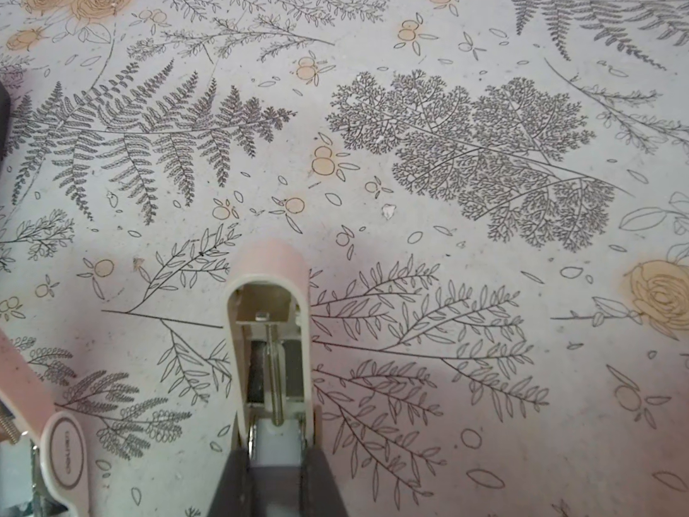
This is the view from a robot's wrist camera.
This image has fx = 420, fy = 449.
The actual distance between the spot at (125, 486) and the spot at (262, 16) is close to 23.7 cm.
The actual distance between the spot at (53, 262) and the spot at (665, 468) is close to 23.8 cm.
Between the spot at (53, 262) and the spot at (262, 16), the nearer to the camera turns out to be the spot at (53, 262).
